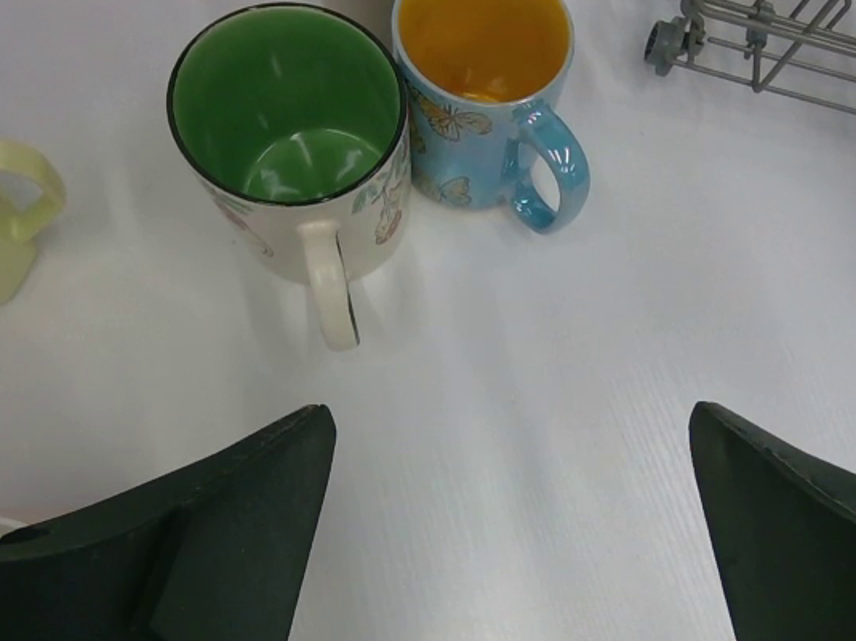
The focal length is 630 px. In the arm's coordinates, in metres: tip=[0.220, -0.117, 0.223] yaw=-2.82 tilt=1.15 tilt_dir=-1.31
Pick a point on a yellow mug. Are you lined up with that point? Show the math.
Yellow mug: pixel (12, 227)
Going straight down, the gripper lands at: (463, 473)
Gap right in the picture ≈ -0.231 m
Gap up in the picture ≈ 0.115 m
Picture right, in the arm's axes = (cos(yaw), sin(yaw)) = (cos(-2.82), sin(-2.82)) = (-0.949, -0.316)
Picture up, in the arm's axes = (-sin(yaw), cos(yaw)) = (0.316, -0.949)
Move = gap right * picture right + gap up * picture up = -0.231 * (-0.949, -0.316) + 0.115 * (0.316, -0.949) = (0.256, -0.036) m
Goal = tip + move = (0.220, -0.117) + (0.256, -0.036) = (0.476, -0.153) m
Distance to move = sqrt(0.256^2 + (-0.036)^2) = 0.259 m
Lined up (within 0.02 m)? 0.259 >= 0.02, so no
